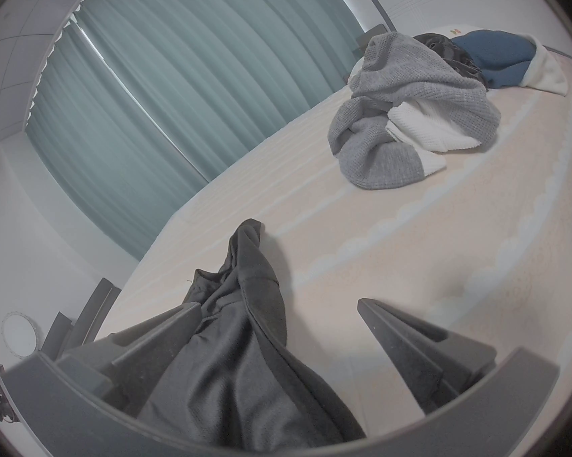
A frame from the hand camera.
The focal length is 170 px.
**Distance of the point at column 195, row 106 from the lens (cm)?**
98.3 centimetres.

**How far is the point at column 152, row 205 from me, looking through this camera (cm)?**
141.8 centimetres.

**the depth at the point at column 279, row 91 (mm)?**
1009 millimetres.

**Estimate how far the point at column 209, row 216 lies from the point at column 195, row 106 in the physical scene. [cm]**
108.4 centimetres.

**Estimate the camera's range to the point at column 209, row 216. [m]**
0.465 metres.

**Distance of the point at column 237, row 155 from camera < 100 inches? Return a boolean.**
True

